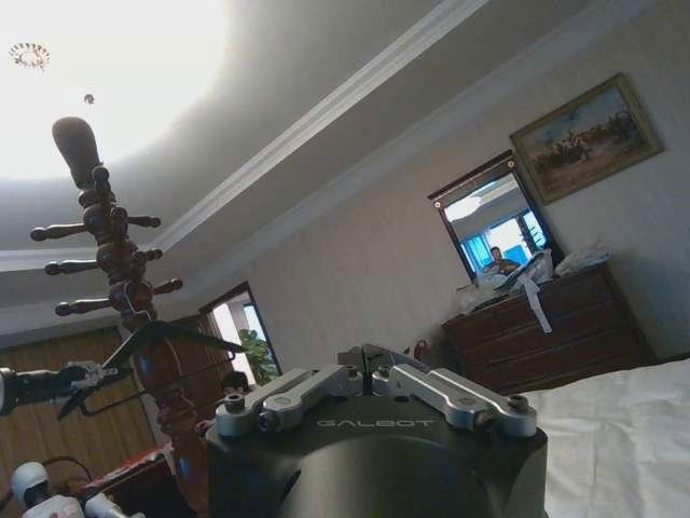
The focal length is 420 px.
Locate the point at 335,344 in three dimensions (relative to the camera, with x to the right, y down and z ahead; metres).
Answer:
(-0.039, 0.840, 4.327)

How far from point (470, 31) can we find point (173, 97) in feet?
6.078

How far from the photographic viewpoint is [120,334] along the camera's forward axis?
5000 mm

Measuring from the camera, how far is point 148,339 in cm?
87.9

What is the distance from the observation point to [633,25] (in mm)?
2836

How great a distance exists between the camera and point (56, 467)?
401.0cm

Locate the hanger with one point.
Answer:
(174, 331)

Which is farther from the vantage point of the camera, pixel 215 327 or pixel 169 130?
pixel 215 327

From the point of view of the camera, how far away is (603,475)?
86.5 cm

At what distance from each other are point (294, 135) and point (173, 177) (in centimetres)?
95.0

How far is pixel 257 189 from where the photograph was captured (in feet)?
11.820

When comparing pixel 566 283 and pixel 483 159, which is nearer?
pixel 566 283

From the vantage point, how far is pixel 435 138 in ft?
11.872

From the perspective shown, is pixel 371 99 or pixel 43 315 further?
pixel 43 315

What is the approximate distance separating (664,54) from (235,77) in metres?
2.784

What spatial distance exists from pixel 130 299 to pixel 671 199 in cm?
331.8

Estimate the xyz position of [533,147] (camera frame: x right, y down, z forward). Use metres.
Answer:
(1.482, -0.884, 3.214)

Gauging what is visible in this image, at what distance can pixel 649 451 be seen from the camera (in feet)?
2.920
